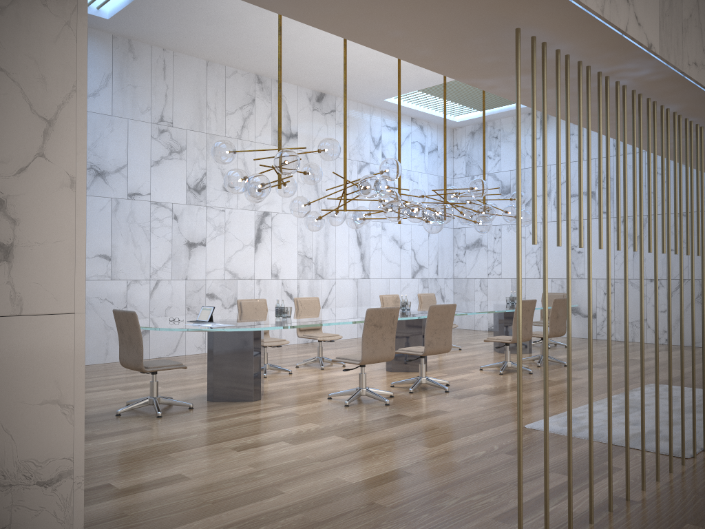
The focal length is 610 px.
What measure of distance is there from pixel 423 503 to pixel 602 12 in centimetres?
274

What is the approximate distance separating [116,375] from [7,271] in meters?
7.62

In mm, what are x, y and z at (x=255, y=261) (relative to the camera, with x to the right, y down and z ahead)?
(-1770, -56, 11094)

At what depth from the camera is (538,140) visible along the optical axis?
537 inches

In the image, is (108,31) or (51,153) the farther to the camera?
(108,31)

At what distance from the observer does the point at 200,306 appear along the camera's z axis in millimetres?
10301

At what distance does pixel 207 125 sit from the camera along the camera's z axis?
34.3 ft

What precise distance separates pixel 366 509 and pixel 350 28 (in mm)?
2568

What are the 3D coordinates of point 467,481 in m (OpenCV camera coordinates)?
(0.74, 1.39, 3.91)

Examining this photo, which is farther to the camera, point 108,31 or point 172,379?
point 108,31

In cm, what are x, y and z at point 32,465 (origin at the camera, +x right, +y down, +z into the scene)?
(-57, 36, 109)

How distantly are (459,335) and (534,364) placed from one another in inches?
169

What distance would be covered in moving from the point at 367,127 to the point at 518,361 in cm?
1096

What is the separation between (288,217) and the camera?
38.2 ft

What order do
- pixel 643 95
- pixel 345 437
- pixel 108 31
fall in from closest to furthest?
pixel 643 95, pixel 345 437, pixel 108 31

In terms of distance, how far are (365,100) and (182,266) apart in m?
5.38

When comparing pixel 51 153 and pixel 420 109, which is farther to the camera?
pixel 420 109

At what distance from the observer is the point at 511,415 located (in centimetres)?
579

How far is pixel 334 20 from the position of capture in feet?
9.25

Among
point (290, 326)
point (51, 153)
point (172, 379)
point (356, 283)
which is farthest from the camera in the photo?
point (356, 283)

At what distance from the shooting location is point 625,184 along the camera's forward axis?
361 centimetres

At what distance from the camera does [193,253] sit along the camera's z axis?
10229 millimetres

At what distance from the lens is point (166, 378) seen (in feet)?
25.7
